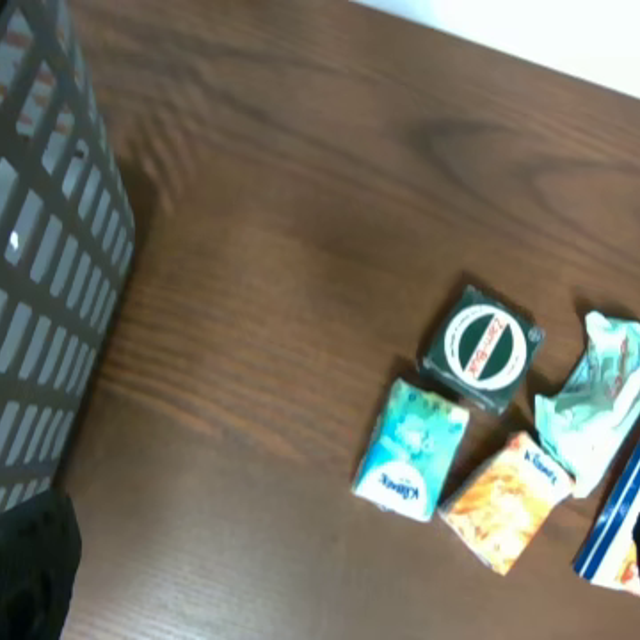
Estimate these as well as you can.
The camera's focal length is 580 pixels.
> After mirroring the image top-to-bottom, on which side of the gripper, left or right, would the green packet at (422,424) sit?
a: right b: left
a
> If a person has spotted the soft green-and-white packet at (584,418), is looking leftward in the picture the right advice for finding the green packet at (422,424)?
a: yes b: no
a
